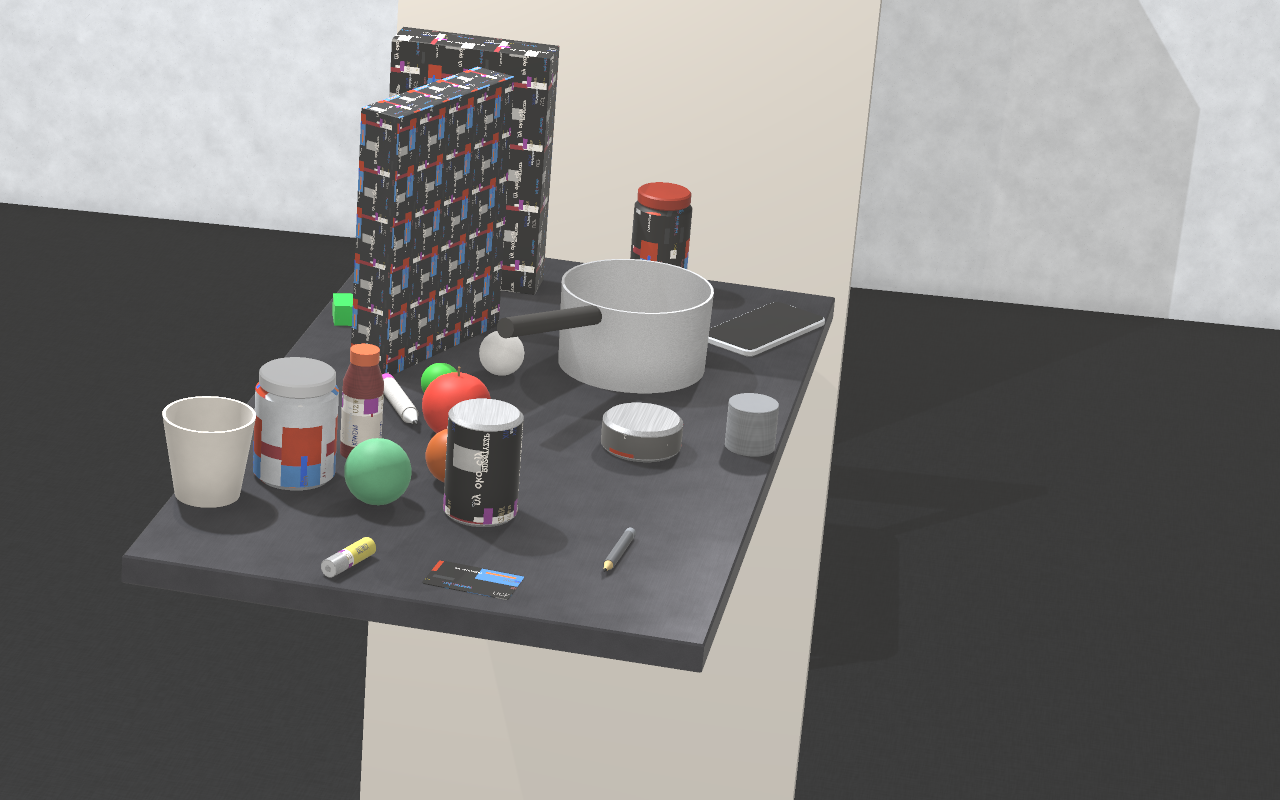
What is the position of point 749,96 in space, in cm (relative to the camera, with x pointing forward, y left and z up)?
(373.3, -13.2, 36.5)

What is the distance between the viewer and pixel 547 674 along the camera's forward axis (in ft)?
13.37

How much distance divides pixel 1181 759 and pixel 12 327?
244.8 centimetres

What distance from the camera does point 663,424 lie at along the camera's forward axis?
325.2 cm

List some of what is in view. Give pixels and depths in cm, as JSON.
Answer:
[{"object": "pot", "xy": [627, 337], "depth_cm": 339.0}, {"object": "marker", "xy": [399, 400], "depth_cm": 330.3}]

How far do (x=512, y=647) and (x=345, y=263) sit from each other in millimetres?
2409

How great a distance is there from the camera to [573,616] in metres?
2.90

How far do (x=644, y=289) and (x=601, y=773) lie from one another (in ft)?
2.78

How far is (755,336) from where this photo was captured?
3.58m

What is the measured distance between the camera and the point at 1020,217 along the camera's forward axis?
6376 mm

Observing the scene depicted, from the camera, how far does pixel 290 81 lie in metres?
6.39

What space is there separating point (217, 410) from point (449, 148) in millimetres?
455

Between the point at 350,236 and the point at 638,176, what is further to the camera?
the point at 350,236

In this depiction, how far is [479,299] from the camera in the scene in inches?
138.56

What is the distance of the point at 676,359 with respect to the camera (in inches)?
134.47

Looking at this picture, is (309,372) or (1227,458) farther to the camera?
(1227,458)

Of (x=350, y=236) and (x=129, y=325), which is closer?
(x=129, y=325)

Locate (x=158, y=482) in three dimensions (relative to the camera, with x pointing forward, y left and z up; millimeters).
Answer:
(5316, 824, -141)
